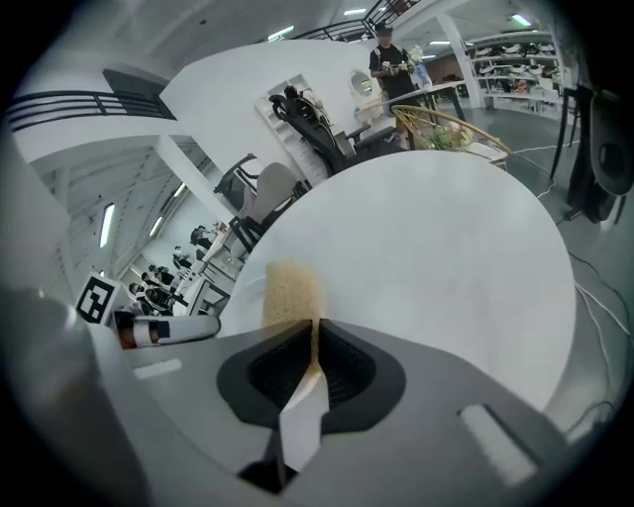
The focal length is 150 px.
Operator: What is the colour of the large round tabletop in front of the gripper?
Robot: White
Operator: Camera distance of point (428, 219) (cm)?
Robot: Approximately 15.8 cm
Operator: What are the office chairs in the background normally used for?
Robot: They are normally used for sitting, typically while working at a desk.
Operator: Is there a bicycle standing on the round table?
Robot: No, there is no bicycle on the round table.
